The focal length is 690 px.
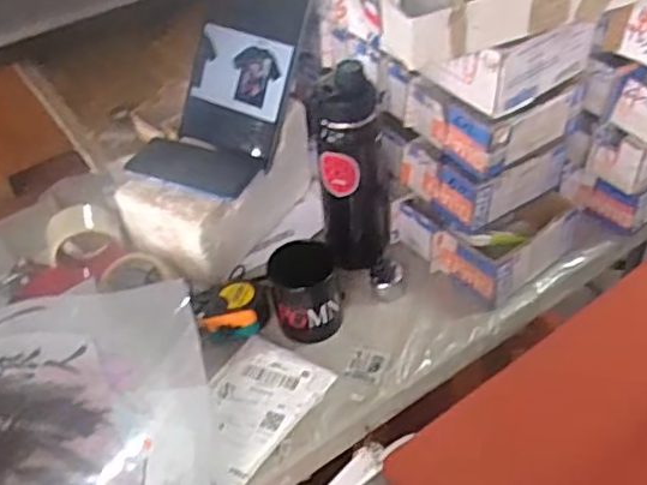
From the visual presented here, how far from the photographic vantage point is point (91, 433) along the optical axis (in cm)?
62.9

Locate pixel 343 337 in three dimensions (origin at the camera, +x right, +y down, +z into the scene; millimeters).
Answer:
(26, 119, 862)

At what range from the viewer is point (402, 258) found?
0.963 meters

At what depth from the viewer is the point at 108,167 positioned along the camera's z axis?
1.203 meters

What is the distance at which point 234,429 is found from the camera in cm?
77.7

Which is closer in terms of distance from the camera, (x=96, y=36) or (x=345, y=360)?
(x=345, y=360)

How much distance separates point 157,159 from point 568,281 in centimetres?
60.3

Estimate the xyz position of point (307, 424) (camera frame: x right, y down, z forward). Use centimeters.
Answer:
(-1.7, 20.2, 76.8)

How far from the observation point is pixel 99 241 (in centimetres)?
102.6

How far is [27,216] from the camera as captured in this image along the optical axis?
108.3 cm

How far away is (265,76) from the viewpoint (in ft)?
3.066

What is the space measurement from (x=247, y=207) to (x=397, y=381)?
312 millimetres

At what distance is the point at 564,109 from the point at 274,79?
1.235 feet

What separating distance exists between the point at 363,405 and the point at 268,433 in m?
0.113

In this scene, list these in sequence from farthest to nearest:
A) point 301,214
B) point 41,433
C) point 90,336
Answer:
point 301,214 → point 90,336 → point 41,433

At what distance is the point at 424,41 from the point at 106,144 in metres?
0.809

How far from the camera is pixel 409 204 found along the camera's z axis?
933 millimetres

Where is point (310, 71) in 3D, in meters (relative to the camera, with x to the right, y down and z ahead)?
(-0.020, -0.260, 1.051)

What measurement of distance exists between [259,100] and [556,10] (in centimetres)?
41.6

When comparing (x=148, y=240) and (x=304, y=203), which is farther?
(x=304, y=203)

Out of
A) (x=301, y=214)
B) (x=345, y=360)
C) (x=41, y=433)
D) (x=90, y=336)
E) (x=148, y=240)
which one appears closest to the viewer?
(x=41, y=433)

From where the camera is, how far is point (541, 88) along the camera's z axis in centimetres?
76.9

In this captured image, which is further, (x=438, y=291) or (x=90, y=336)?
(x=438, y=291)
